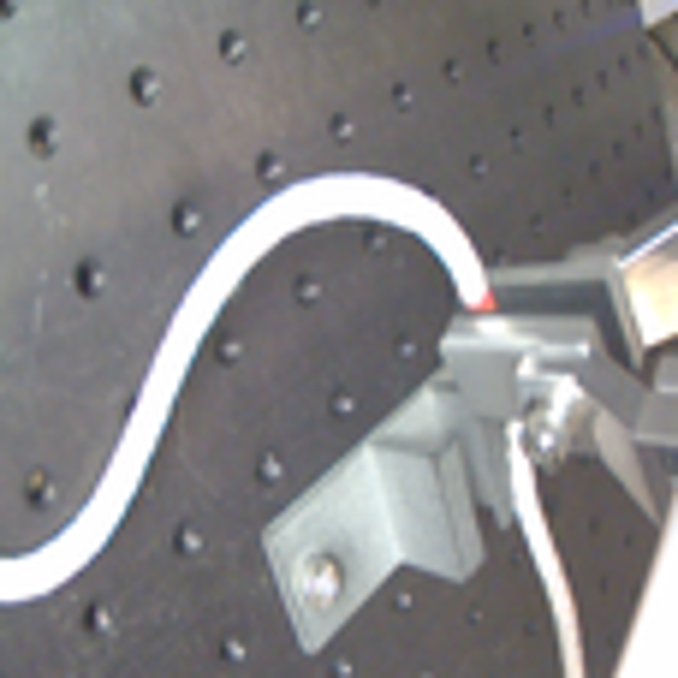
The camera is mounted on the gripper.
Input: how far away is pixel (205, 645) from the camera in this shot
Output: About 138 millimeters.
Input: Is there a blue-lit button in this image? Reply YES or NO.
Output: NO
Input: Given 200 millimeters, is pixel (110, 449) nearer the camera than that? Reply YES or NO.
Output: YES
